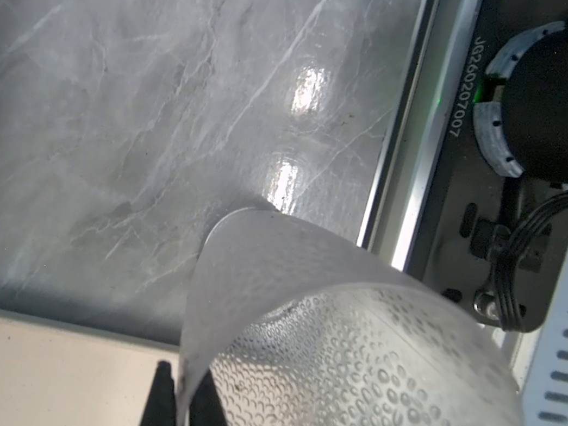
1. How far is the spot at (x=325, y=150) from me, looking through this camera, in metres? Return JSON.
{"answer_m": 0.184}
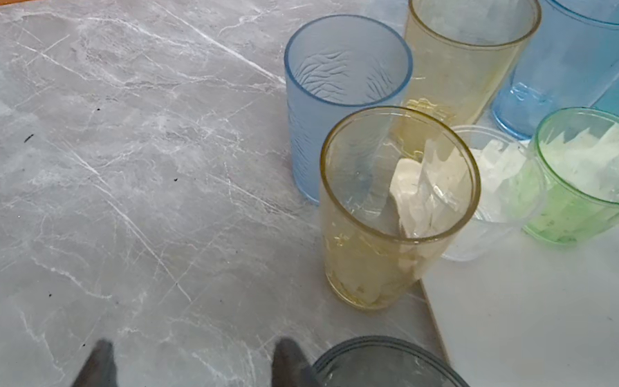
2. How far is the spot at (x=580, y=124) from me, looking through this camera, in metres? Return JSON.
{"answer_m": 0.392}
